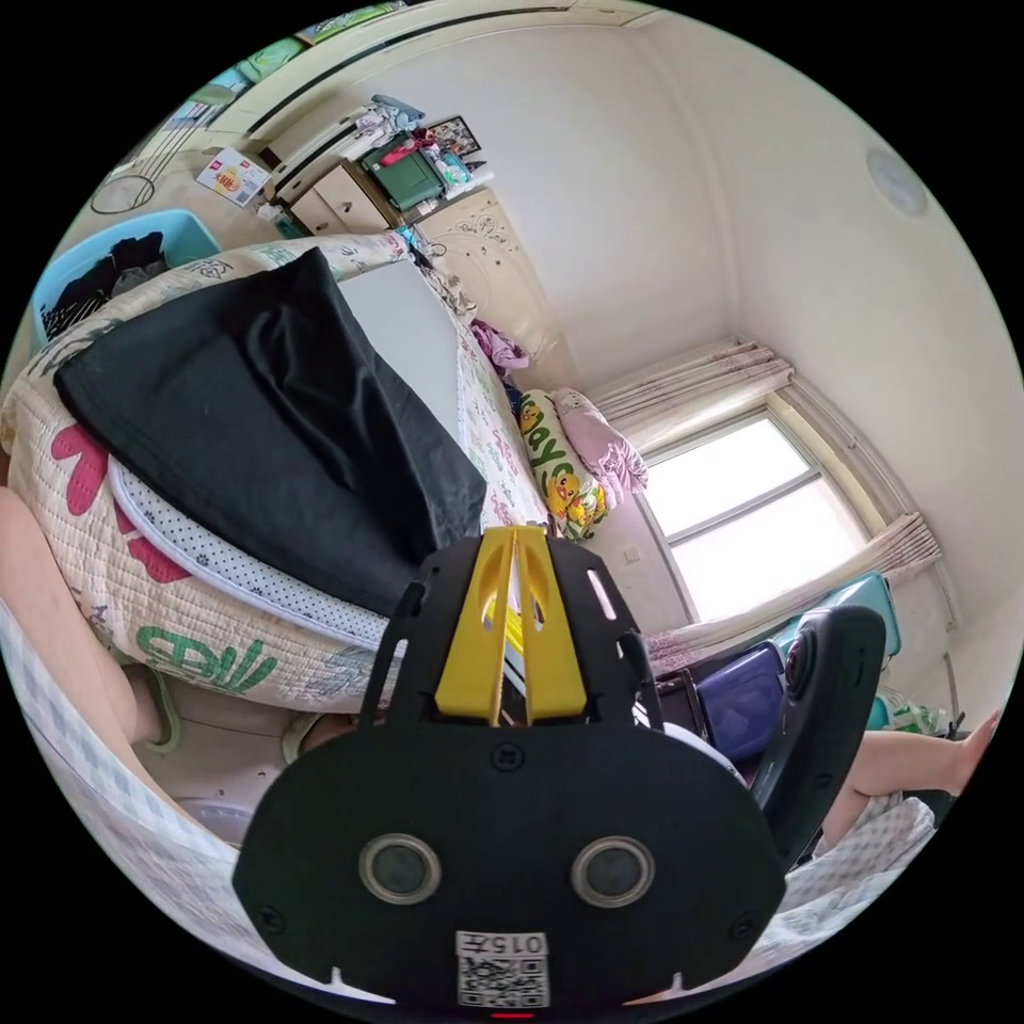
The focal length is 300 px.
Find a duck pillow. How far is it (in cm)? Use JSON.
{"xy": [566, 485], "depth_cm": 147.8}
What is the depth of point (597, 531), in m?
1.936
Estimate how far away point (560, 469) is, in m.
1.508
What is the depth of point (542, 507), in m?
1.447
